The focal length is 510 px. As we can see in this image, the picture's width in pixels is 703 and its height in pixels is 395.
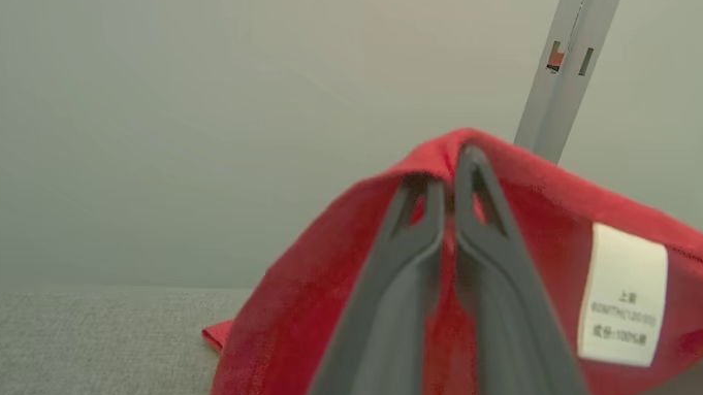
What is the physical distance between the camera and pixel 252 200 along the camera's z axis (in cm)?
59.2

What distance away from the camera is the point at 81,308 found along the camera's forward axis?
29.1 centimetres

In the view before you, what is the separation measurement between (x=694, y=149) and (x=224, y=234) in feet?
2.08

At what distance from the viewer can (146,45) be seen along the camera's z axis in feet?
1.63

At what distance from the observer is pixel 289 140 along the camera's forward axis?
1.848 feet

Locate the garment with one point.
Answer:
[698, 274]

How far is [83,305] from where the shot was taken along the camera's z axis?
0.29 metres

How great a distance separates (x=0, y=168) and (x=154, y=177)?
0.14 metres

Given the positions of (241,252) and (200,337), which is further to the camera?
(241,252)

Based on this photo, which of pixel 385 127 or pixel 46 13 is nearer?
pixel 46 13

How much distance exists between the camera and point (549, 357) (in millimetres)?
61

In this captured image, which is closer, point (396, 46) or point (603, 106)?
point (396, 46)

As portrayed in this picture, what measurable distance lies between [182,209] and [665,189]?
63.9 centimetres

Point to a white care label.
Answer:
(622, 293)

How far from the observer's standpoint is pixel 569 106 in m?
0.59

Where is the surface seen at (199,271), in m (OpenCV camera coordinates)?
(-0.172, 0.083, 0.628)

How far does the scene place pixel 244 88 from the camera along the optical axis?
52.9 centimetres

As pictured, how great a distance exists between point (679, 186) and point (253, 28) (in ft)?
2.02

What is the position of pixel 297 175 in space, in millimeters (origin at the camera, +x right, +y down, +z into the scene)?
(-59, -26, 584)
